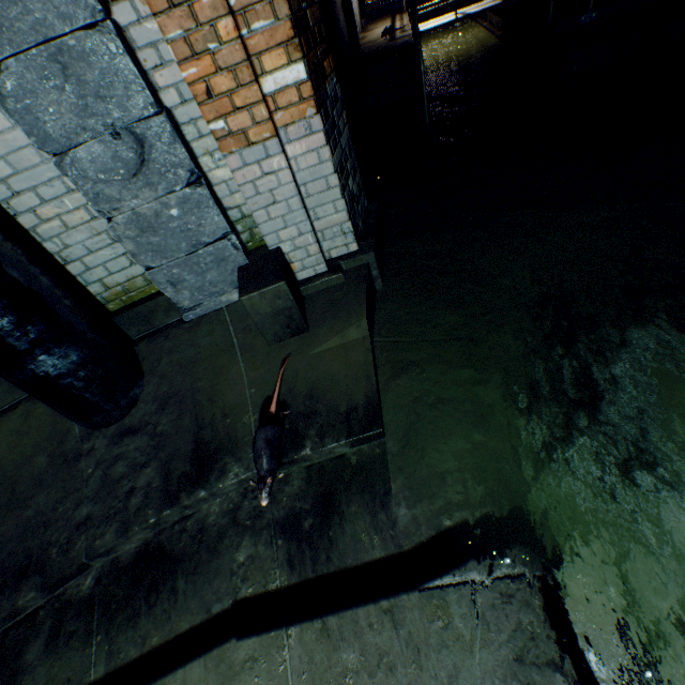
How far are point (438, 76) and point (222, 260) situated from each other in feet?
28.7

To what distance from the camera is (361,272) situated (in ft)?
9.12

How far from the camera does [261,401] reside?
235 cm

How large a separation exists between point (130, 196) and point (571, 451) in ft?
9.74

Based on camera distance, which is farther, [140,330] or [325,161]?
[140,330]

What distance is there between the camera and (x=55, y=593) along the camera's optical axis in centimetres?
200

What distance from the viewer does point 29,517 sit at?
7.32 feet

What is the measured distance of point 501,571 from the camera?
1.55 meters

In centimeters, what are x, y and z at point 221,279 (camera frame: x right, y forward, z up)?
(-91, 256, 47)

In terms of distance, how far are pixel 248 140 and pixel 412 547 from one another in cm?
244

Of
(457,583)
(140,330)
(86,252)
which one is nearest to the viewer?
(457,583)

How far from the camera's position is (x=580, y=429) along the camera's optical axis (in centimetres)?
199

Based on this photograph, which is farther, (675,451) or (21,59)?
(675,451)

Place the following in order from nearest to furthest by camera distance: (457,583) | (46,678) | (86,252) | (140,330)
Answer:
(457,583) → (46,678) → (86,252) → (140,330)

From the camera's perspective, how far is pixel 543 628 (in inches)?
54.8

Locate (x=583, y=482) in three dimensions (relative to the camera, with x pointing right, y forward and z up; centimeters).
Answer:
(128, 181, -74)

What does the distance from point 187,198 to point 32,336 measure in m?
1.20

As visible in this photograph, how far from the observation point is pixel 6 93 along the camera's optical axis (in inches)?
65.1

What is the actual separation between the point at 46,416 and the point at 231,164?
2.28 metres

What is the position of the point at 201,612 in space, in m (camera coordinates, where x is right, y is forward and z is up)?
(-0.71, 1.72, -1.35)

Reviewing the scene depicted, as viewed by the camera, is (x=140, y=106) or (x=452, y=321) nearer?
(x=140, y=106)

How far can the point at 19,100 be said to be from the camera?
1678 millimetres

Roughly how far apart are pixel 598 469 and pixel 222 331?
257cm
